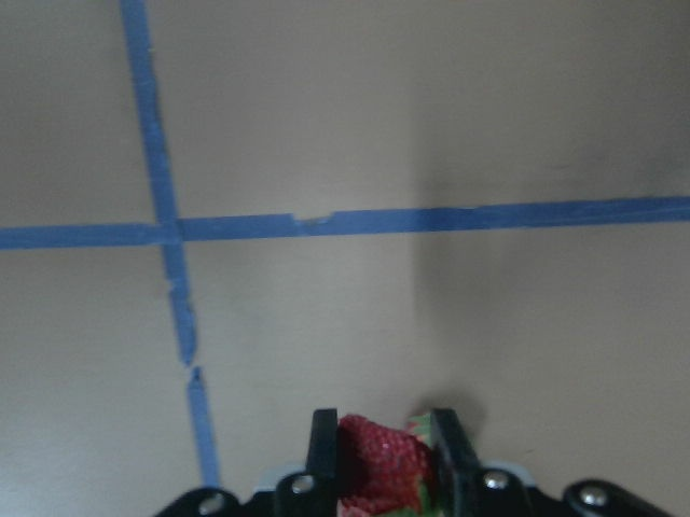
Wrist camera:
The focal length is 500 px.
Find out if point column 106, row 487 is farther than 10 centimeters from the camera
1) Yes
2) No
1)

